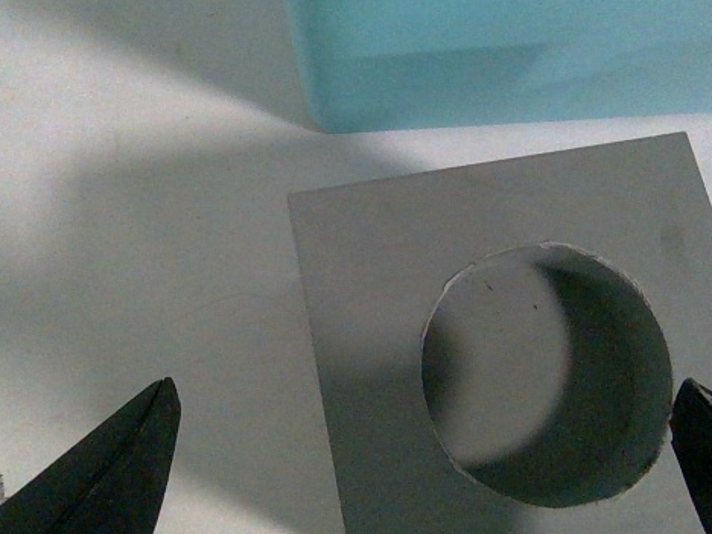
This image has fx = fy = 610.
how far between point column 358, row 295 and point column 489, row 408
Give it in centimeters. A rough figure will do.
They're about 4 centimeters apart.
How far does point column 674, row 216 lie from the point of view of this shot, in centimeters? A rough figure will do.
It's about 13 centimeters away.
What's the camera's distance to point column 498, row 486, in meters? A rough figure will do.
Depth: 0.12 meters.
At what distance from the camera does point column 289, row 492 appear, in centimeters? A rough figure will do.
Roughly 19 centimeters from the viewpoint.
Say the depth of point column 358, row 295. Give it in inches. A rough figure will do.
The depth is 5 inches.
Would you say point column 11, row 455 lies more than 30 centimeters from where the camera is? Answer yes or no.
no
